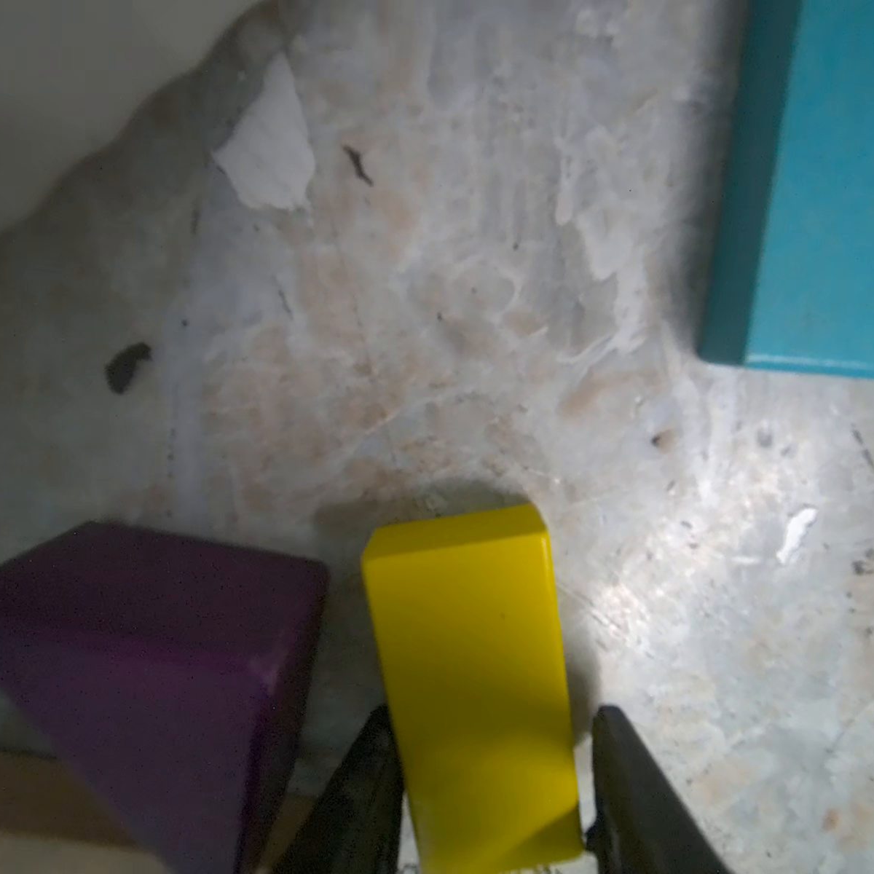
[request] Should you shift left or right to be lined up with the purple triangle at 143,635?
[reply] left
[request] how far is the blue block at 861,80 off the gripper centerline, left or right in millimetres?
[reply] 50 right
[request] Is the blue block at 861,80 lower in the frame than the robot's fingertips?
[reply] no
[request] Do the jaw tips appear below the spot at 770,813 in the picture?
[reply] no
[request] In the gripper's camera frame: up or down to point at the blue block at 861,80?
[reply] up
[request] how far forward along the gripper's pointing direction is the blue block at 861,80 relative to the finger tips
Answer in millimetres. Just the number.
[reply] 19
